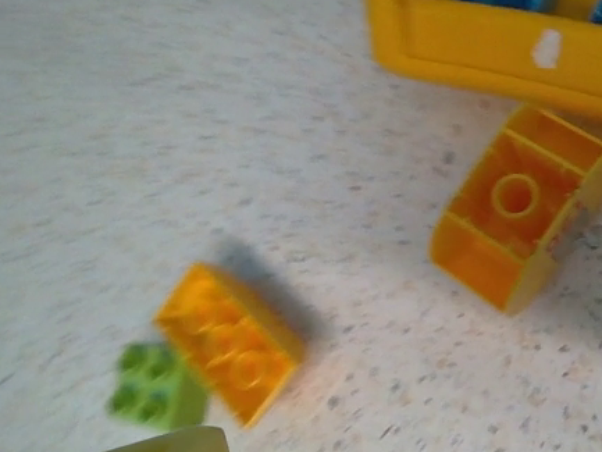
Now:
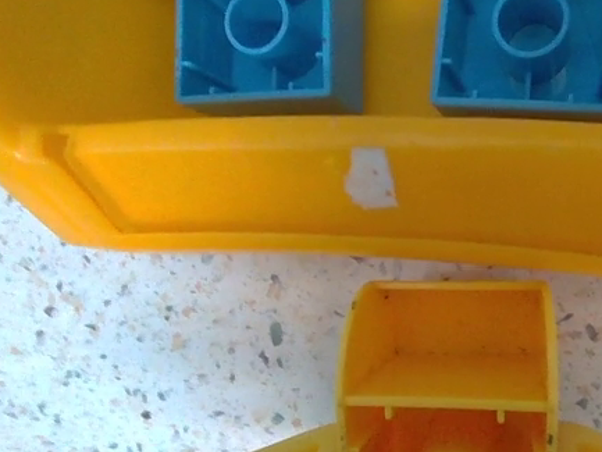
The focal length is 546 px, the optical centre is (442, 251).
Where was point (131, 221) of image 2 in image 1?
[414, 53]
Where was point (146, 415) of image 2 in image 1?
[355, 188]
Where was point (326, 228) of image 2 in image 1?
[513, 75]
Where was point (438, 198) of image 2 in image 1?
[576, 66]
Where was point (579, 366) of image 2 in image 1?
out of view
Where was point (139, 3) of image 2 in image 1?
out of view
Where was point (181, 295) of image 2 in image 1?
[398, 125]
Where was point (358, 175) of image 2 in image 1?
[541, 46]
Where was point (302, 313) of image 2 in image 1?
[467, 149]
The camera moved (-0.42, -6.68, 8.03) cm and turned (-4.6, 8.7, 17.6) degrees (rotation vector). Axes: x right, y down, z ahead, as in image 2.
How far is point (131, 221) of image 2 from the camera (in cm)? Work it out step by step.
In image 1: (414, 53)
Lens distortion: small
Corrected for the turn = (414, 53) rotated by (4.6, -8.7, -17.6) degrees = (259, 28)
Parallax in y = 28 - 221 = -193 px
Pixels from centre = 28 - 251 = -223 px
Depth = (focal length × move down - pixels from centre × move ahead) / parallax = (546 × (-6.68) - (-223) × 8.03) / (-193) = (-3647.28 - (-1790.69)) / (-193) = -1856.59 / (-193) = 9.6 cm
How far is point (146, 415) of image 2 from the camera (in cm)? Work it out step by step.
In image 1: (355, 188)
Lens distortion: small
Corrected for the turn = (355, 188) rotated by (4.6, -8.7, -17.6) degrees = (244, 184)
Parallax in y = 184 - 415 = -231 px
Pixels from centre = 184 - 251 = -67 px
Depth = (focal length × move down - pixels from centre × move ahead) / parallax = (546 × (-6.68) - (-67) × 8.03) / (-231) = (-3647.28 - (-538.01)) / (-231) = -3109.27 / (-231) = 13.5 cm
